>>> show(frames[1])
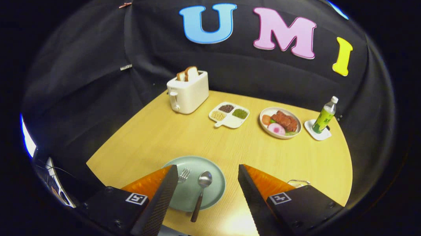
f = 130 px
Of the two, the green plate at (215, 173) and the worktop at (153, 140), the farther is the worktop.
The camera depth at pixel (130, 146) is 43.9 centimeters.
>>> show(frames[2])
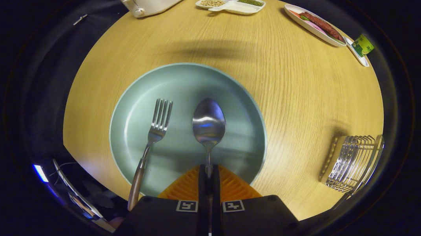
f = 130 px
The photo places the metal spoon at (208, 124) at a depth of 14.6 centimeters.
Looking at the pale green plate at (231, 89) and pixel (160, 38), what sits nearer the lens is the pale green plate at (231, 89).
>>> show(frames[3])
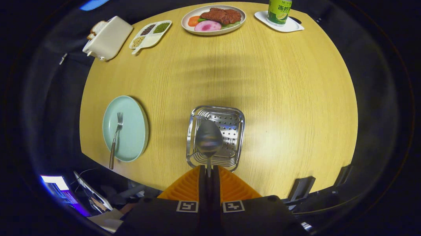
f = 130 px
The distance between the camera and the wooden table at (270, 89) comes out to 24.8 centimeters.
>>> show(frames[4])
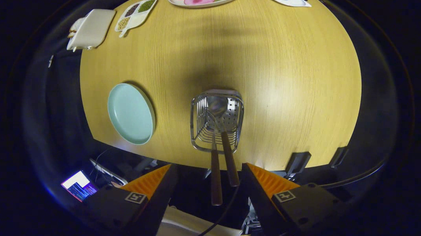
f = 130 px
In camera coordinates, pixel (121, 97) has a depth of 32.9 centimeters.
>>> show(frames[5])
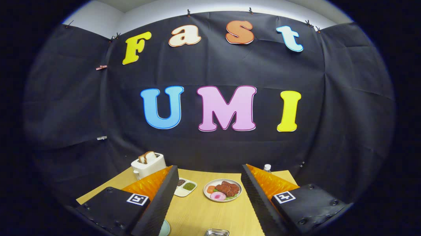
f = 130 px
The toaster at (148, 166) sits 62.1 centimeters from the camera.
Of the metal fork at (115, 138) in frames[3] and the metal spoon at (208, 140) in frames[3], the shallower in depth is the metal spoon.
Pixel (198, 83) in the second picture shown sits 15.9 centimeters from the camera.
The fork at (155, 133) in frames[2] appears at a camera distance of 16.3 centimeters.
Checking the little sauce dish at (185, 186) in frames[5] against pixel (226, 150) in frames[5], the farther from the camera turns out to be pixel (226, 150) in frames[5].
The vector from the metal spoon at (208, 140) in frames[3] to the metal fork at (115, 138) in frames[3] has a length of 35.5 centimeters.
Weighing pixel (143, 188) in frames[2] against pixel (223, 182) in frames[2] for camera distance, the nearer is pixel (223, 182) in frames[2].
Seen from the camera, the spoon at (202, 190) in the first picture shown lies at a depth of 30.0 centimeters.
